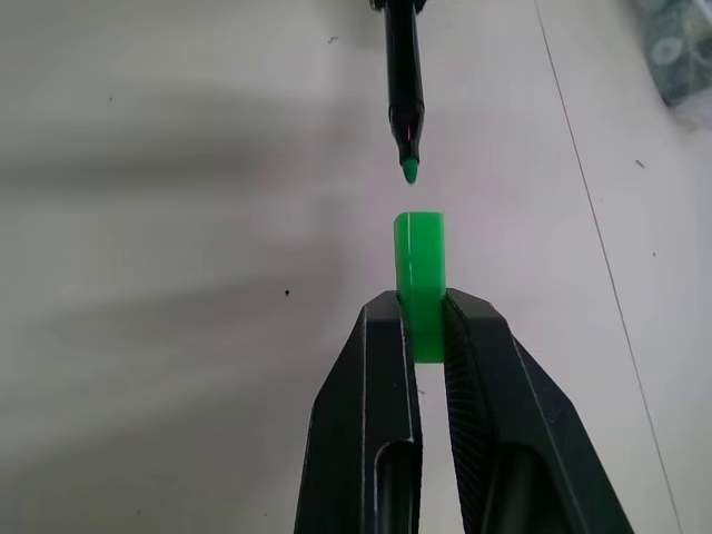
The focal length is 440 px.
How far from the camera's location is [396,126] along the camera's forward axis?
0.140 m

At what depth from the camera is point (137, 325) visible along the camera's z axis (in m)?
0.128

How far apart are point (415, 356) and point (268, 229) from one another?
0.084 m

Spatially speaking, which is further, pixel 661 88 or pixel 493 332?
pixel 661 88

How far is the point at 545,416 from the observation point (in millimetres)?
62

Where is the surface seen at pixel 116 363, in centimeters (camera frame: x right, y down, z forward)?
(-6.7, 2.7, 12.2)

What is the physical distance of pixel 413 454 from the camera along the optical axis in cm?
6.0

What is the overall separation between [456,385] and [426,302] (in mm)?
21

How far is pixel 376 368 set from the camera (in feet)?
0.224

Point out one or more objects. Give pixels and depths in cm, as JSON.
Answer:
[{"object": "cap", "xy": [421, 254], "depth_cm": 9.5}]

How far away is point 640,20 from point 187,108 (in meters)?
0.401

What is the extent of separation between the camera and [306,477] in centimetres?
5.7

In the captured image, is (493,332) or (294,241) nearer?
(493,332)

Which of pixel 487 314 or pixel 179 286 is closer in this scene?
pixel 487 314

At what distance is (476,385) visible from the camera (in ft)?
0.215

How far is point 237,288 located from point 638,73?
392mm

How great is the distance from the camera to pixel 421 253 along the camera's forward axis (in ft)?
0.312

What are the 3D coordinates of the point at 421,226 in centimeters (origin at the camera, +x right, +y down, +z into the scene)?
(1.5, -0.9, 9.6)
